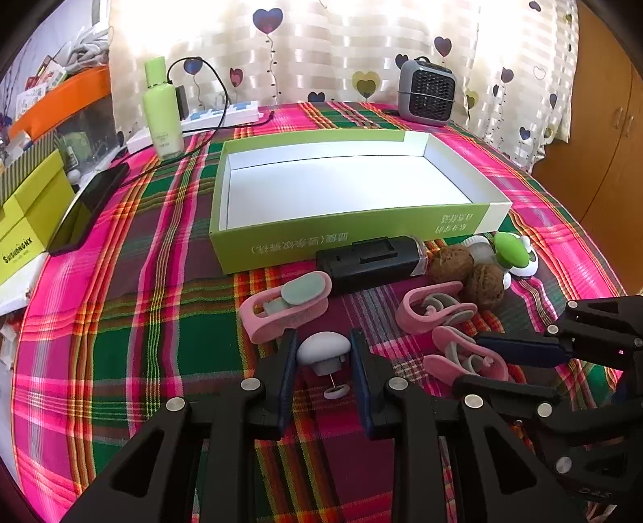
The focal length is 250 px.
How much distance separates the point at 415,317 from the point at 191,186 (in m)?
0.237

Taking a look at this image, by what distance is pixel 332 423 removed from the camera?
98 mm

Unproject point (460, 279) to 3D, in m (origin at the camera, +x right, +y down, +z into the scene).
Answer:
(0.085, 0.010, 0.136)

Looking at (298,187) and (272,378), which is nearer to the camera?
(272,378)

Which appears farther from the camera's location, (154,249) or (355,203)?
(355,203)

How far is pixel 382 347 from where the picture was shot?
12.6 cm

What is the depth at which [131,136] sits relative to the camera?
1.295ft

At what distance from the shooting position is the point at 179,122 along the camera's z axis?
269mm

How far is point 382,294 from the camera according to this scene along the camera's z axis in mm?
148

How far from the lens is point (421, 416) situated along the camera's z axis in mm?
58

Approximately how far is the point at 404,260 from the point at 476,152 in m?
0.351

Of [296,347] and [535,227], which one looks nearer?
[296,347]

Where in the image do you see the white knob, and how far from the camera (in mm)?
[323, 349], 103 mm

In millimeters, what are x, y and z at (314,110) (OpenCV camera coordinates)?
(-14, -291, 421)

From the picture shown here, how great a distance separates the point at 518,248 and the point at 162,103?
40.9 cm

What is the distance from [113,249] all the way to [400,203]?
0.869 ft

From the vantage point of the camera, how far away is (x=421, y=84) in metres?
0.351

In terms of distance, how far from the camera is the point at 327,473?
82 mm
